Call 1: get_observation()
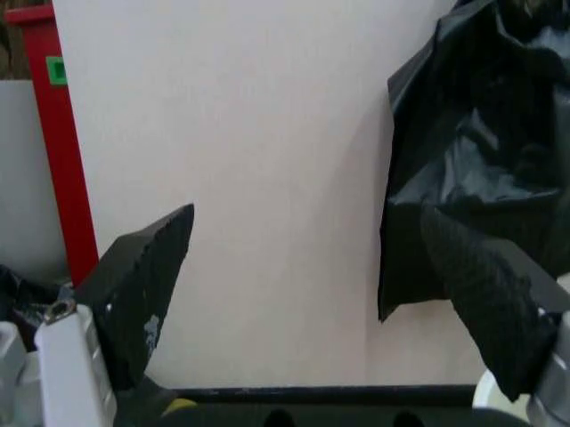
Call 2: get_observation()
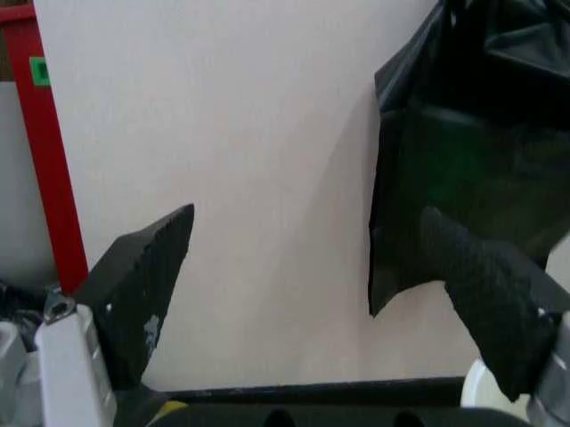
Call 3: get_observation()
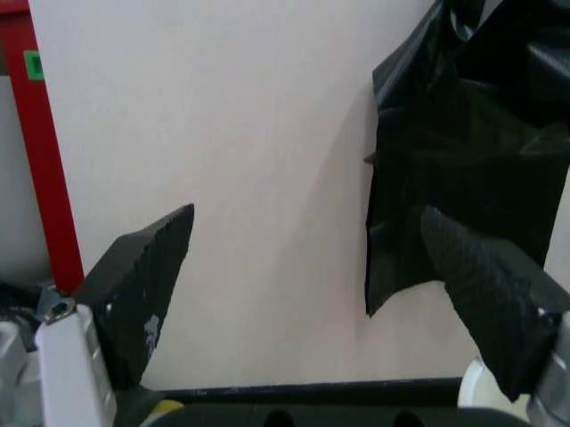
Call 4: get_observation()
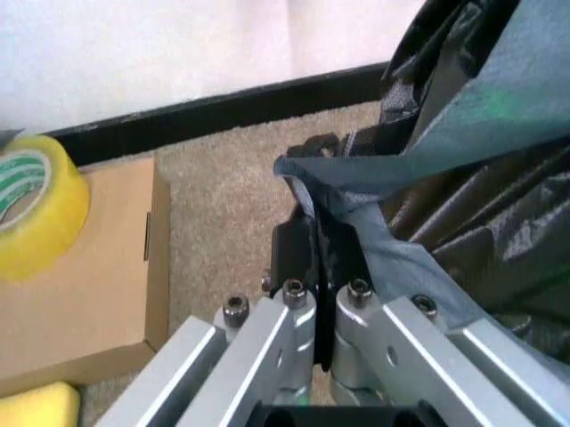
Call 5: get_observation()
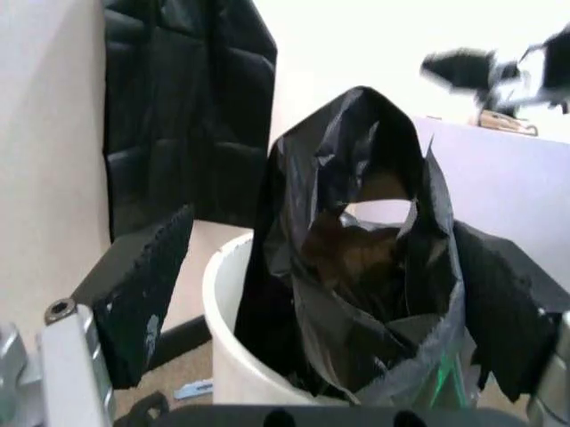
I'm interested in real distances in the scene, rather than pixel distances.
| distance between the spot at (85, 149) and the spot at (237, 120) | 0.226 m |
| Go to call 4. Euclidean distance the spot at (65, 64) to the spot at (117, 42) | 0.074 m |
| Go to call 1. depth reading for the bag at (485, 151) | 0.389 m |
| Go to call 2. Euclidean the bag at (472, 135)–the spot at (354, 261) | 0.230 m |
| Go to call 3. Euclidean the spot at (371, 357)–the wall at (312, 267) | 0.196 m |
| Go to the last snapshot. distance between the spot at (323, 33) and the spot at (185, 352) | 0.622 m |
